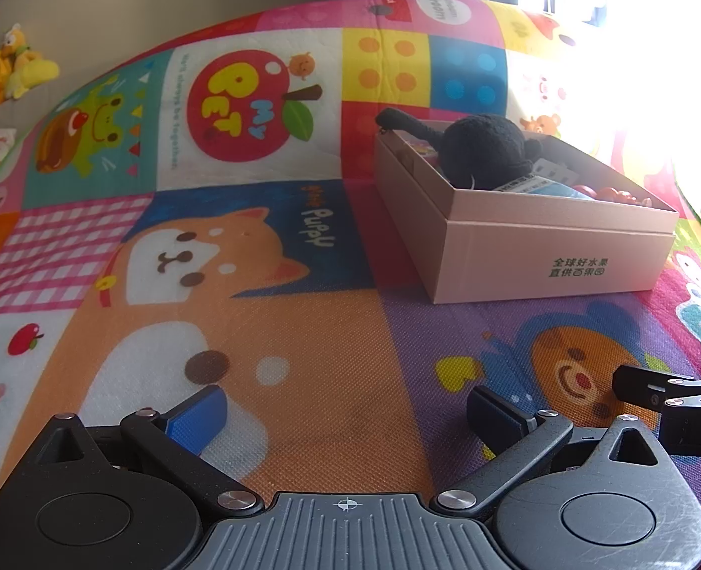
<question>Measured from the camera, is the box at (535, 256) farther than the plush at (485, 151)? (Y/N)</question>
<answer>N</answer>
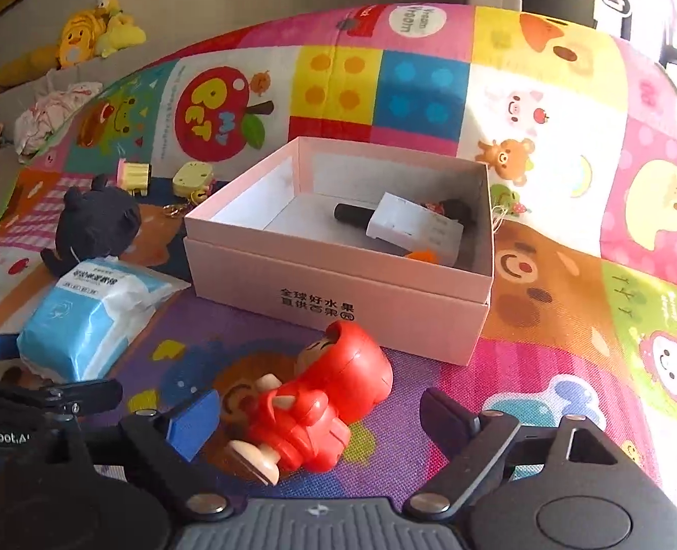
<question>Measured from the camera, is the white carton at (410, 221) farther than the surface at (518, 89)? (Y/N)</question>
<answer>N</answer>
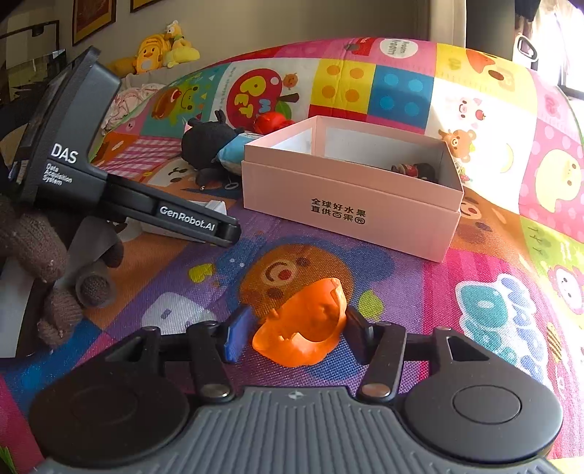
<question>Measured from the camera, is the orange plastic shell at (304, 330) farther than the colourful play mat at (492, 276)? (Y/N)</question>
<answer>N</answer>
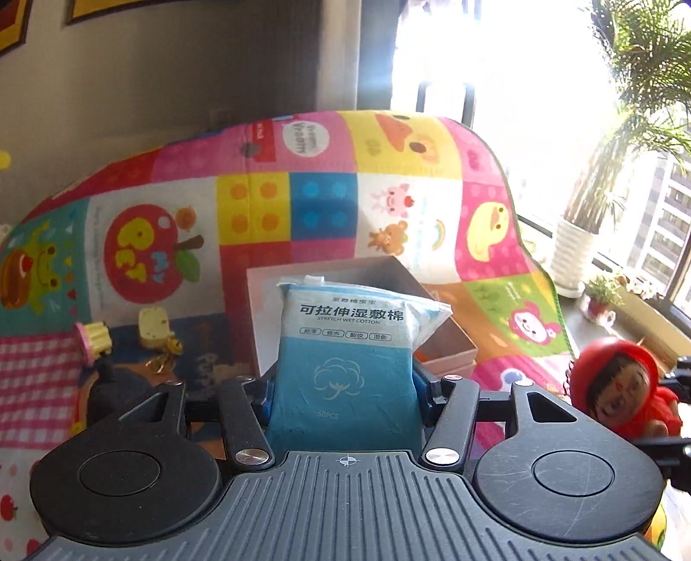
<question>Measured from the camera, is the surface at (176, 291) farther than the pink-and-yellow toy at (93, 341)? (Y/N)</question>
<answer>Y</answer>
